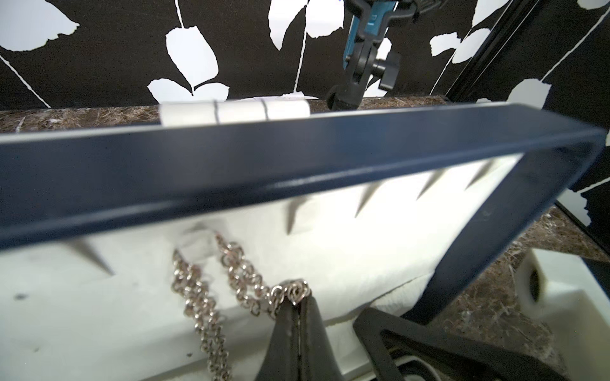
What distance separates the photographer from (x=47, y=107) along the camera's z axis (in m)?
0.33

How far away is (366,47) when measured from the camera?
0.468 feet

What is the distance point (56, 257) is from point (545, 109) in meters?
0.72

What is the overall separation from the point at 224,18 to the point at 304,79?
0.574 ft

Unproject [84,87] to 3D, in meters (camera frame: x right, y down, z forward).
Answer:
(-0.361, -0.153, 0.357)

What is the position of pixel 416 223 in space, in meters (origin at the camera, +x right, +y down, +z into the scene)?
(0.051, 0.016, 0.093)

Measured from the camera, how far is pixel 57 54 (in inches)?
12.48

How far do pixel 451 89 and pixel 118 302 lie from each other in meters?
0.77

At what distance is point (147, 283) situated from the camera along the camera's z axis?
6.6 cm

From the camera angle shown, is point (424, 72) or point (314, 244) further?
point (424, 72)

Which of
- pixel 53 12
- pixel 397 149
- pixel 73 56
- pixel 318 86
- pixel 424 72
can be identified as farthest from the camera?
pixel 424 72

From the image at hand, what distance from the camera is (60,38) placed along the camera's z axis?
0.30m

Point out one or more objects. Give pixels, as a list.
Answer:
- jewelry chain (239,273)

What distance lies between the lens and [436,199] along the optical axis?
88mm

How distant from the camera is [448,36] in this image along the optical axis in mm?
477

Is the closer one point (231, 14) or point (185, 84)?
point (231, 14)

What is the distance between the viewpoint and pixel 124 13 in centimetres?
30.6

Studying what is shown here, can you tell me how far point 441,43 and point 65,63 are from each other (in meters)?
0.71
